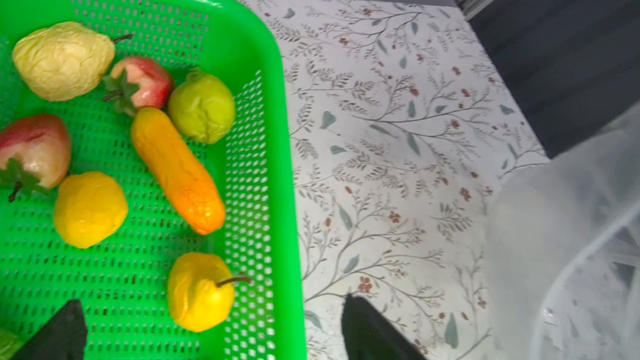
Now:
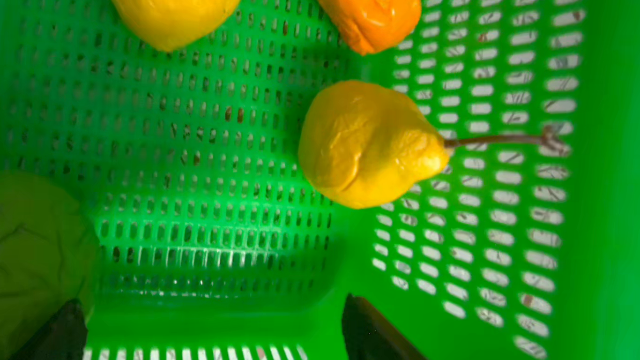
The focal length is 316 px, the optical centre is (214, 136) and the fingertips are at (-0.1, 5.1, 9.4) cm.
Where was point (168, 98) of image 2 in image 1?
[89, 273]
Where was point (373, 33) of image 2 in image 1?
[199, 225]
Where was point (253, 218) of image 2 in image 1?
[142, 350]
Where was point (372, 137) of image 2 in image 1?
[190, 285]
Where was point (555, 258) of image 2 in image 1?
[274, 342]
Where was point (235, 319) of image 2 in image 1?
out of view
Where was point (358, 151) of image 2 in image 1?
[185, 295]
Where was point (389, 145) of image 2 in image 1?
[195, 289]
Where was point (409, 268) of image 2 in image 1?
out of view
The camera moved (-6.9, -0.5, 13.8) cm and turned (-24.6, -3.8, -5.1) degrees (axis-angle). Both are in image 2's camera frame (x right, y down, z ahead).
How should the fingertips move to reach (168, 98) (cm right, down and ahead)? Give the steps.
Match in image 1: (89, 273)
Lens distortion: small
With the camera's turn undone = (89, 273) rotated by (24.6, 3.8, 5.1) degrees = (116, 119)
Shift in x = 116 - 168 = -52 px
Pixels from centre = 116 - 214 = -98 px
Depth = (focal length * move right - pixels from centre * move ahead) / shift = (316 * (-6.9) - (-98) * 13.8) / (-52) = (-2180.4 - (-1352.4)) / (-52) = -828 / (-52) = 15.9 cm
Right of the camera = (x - centre x) * depth / focal length = (168 - 214) * 15.9 / 316 = -2.3 cm
Down from the camera = (y - centre y) * depth / focal length = (98 - 136) * 15.9 / 316 = -1.9 cm
Offset = (right, down, depth) - fingertips = (-2.3, -1.9, 15.9) - (-0.1, 5.1, 9.4) = (-2.2, -7.0, 6.5) cm
Would closing now pinch that exact spot? no
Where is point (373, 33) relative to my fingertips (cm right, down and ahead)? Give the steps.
Match in image 1: (199, 225)
Lens distortion: small
With the camera's turn undone = (199, 225) rotated by (24.6, 3.8, 5.1) degrees = (219, 86)
Shift in x = 219 - 373 = -154 px
Pixels from centre = 219 - 214 = 5 px
Depth = (focal length * move right - pixels from centre * move ahead) / shift = (316 * (-6.9) - 5 * 13.8) / (-154) = (-2180.4 - 69) / (-154) = -2249.4 / (-154) = 14.6 cm
Right of the camera: about 7.4 cm
Down from the camera: about -4.5 cm
Offset = (right, down, depth) - fingertips = (7.4, -4.5, 14.6) - (-0.1, 5.1, 9.4) = (7.5, -9.6, 5.2) cm
Would closing now pinch that exact spot? no
